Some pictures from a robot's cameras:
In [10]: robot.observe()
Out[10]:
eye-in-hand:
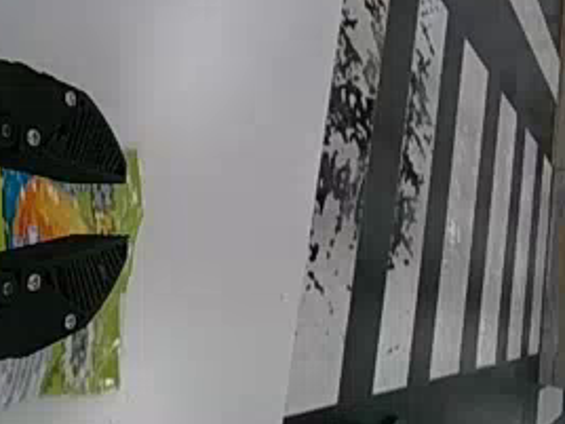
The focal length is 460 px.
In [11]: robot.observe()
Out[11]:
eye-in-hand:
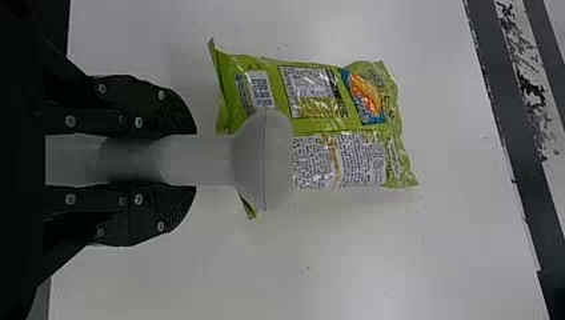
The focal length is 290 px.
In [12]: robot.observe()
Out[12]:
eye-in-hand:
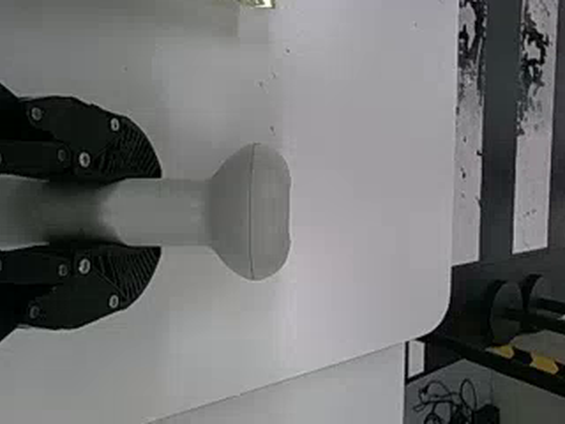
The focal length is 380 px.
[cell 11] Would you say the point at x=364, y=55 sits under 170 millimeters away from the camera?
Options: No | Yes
No

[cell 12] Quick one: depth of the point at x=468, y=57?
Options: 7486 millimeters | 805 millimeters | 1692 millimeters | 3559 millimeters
1692 millimeters

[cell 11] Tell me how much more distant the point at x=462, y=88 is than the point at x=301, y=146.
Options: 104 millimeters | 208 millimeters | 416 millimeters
208 millimeters

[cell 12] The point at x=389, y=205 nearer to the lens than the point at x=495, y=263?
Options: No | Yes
Yes

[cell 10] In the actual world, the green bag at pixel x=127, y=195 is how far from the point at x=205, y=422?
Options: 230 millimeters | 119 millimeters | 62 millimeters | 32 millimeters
230 millimeters

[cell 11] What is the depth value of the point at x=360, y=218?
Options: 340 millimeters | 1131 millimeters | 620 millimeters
340 millimeters

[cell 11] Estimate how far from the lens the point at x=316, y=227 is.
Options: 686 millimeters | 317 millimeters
317 millimeters

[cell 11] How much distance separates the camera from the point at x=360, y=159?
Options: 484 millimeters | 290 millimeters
290 millimeters

